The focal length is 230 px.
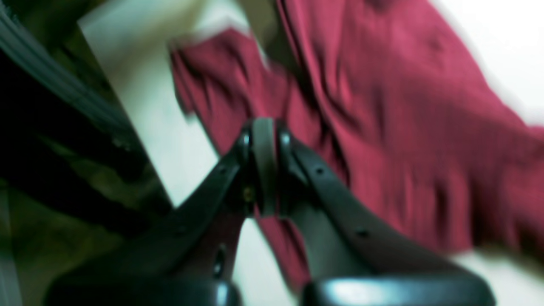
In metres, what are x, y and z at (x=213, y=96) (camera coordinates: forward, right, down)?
(0.272, -0.069, -0.066)

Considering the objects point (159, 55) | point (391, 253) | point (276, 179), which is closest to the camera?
point (391, 253)

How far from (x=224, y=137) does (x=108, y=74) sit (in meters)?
0.221

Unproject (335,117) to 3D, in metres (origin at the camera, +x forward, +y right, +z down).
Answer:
(0.230, 0.062, -0.036)

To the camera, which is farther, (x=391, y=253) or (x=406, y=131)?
(x=406, y=131)

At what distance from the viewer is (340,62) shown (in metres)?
0.250

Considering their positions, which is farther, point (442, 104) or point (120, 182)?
point (120, 182)

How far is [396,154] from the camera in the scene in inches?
8.15

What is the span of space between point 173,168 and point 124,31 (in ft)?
0.875

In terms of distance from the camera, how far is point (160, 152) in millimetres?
250

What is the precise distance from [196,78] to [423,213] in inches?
10.90

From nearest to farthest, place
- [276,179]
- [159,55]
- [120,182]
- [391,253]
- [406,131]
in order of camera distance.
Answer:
[391,253]
[276,179]
[406,131]
[159,55]
[120,182]

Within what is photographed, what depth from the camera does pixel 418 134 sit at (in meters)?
0.207

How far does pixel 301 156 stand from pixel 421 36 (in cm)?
24.2

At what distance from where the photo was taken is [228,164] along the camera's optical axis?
0.288 feet

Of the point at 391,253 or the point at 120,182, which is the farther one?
the point at 120,182

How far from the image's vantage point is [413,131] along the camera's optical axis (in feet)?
0.683

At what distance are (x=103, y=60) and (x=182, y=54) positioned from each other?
0.137 m

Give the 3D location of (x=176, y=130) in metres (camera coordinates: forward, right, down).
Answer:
(0.261, -0.108, -0.025)

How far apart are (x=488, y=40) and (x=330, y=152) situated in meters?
0.191

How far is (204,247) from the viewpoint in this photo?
0.188 feet

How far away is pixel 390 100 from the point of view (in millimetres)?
221

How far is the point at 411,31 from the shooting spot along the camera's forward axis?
24.5 cm
